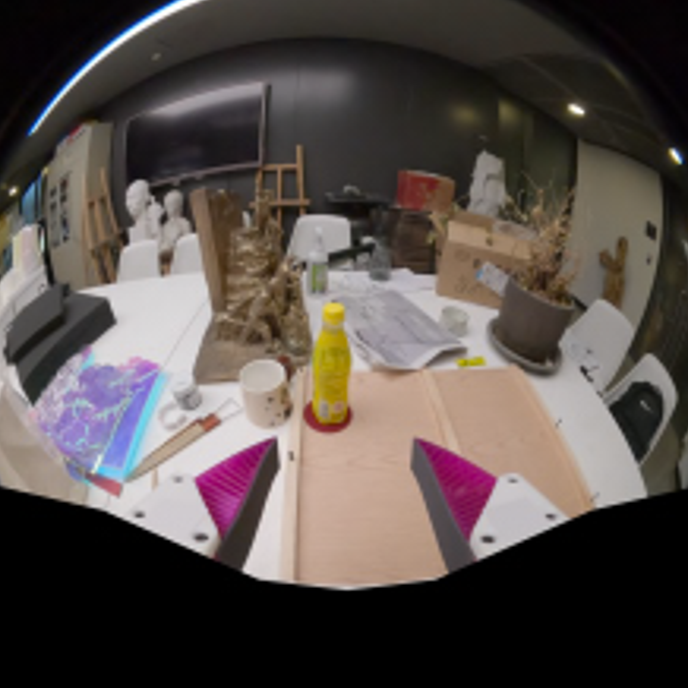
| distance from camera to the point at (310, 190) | 85 inches |
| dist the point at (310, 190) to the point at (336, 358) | 88 inches |
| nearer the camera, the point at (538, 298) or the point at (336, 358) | the point at (336, 358) |
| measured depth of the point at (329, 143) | 76 inches |
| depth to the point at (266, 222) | 28 inches |
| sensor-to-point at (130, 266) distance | 55 inches |
